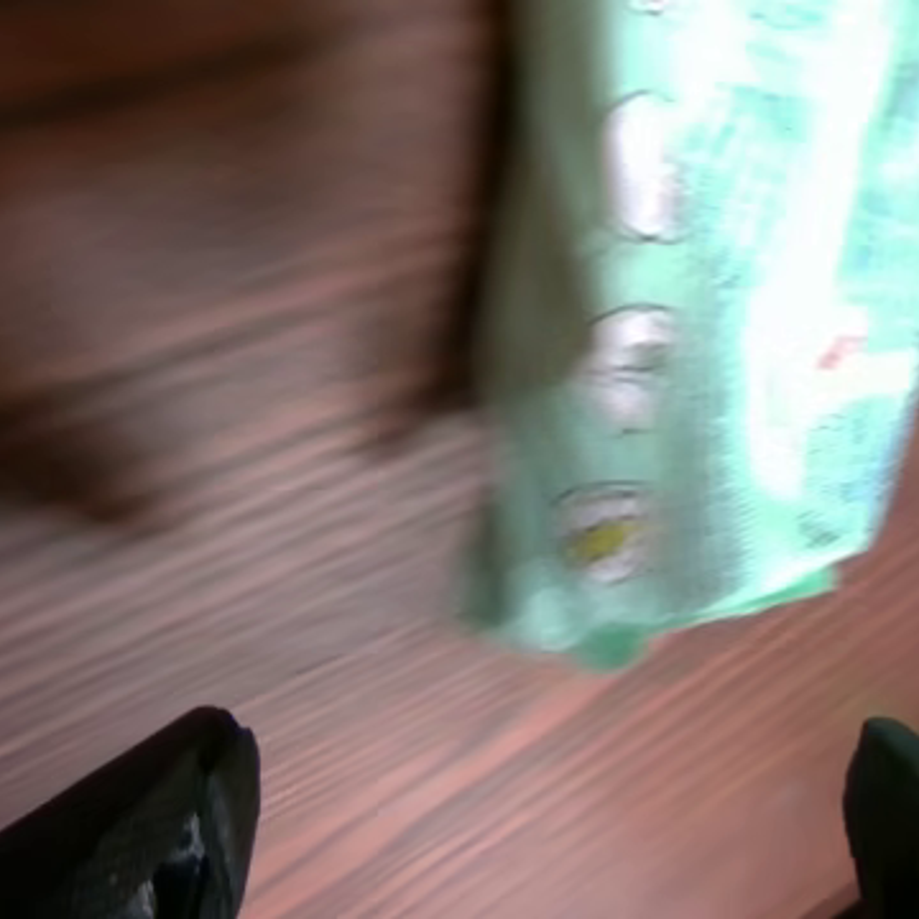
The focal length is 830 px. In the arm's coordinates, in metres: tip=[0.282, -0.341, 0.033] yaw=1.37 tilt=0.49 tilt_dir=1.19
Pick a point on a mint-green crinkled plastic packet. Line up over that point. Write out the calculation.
Mint-green crinkled plastic packet: pixel (754, 162)
Going straight down, the gripper lands at: (411, 558)
Gap right in the picture ≈ 0.034 m
Gap up in the picture ≈ 0.060 m
Picture right, in the arm's axes = (cos(yaw), sin(yaw)) = (cos(1.37), sin(1.37)) = (0.199, 0.980)
Picture up, in the arm's axes = (-sin(yaw), cos(yaw)) = (-0.980, 0.199)
Move = gap right × picture right + gap up × picture up = 0.034 × (0.199, 0.980) + 0.060 × (-0.980, 0.199) = (-0.052, 0.045) m
Target = tip + move = (0.282, -0.341) + (-0.052, 0.045) = (0.230, -0.296) m
Distance to move = √((-0.052)² + 0.045²) = 0.069 m
Lined up before the move (within 0.02 m)? 0.069 ≥ 0.02, so no
